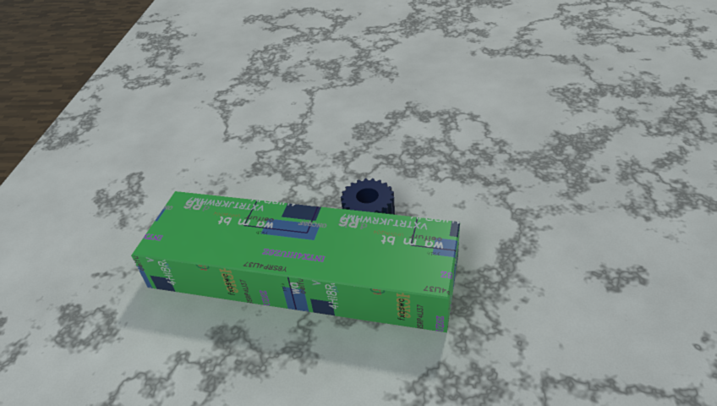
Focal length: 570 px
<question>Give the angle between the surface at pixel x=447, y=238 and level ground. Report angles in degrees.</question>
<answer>0</answer>
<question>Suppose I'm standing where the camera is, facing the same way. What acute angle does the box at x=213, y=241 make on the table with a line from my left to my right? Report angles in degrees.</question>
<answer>13</answer>
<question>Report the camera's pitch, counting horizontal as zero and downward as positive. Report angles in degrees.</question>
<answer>43</answer>
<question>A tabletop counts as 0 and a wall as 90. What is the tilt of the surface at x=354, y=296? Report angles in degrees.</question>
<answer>90</answer>
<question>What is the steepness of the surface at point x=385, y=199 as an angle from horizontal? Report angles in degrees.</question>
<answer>1</answer>
